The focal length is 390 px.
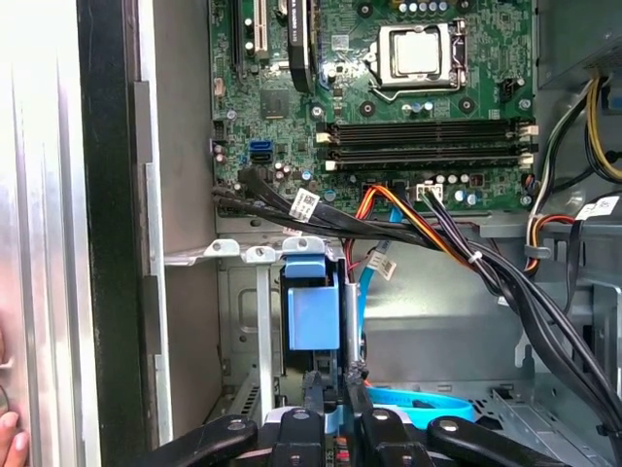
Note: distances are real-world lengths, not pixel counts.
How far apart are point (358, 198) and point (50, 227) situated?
263 mm

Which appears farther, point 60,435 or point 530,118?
point 60,435

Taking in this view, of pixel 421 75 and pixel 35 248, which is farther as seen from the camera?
pixel 35 248

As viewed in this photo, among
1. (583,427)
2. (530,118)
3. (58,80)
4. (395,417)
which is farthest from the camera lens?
(58,80)

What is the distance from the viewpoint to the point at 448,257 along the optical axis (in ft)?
1.031

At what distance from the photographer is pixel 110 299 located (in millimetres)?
147

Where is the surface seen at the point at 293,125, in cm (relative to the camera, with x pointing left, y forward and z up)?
(1.3, 29.6, 8.6)

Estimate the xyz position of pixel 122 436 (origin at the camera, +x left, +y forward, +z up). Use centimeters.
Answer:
(7.4, 14.9, -7.8)

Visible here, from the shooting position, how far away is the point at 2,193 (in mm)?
327

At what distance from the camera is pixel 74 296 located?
1.079 feet

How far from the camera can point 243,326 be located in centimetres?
31.9

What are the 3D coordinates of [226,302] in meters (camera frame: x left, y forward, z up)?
(0.069, 0.317, -0.053)

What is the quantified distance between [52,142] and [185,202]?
0.573ft

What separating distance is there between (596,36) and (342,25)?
167 millimetres

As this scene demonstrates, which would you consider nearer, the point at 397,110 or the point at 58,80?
the point at 397,110

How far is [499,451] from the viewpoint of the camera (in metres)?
0.095

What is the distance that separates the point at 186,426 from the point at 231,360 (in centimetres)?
10.1

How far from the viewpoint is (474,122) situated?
28.6cm

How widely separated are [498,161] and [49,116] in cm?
36.4

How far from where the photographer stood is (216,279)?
1.027ft

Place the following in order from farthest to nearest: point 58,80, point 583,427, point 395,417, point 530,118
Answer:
point 58,80 > point 530,118 > point 583,427 > point 395,417

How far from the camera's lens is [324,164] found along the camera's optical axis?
0.295 meters

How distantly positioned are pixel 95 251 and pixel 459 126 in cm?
25.4
